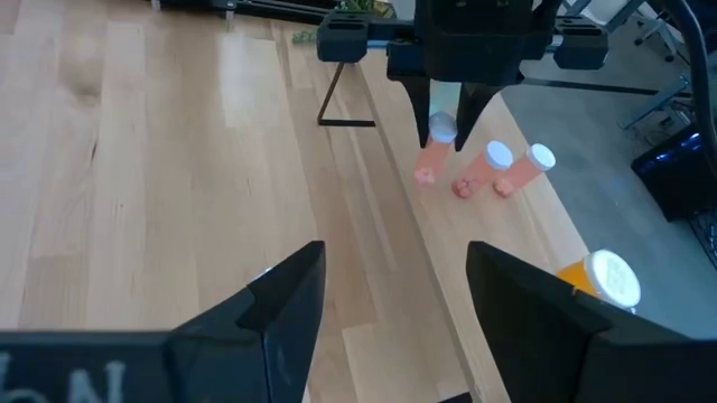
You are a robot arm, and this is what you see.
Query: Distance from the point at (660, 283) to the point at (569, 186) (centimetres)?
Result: 72.3 cm
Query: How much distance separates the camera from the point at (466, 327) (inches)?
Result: 11.2 in
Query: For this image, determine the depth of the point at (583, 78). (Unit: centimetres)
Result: 303.4 cm
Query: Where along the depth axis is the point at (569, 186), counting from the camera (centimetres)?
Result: 221.3 cm
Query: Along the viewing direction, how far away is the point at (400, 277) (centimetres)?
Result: 45.7 cm
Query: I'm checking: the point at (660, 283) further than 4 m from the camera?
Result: No
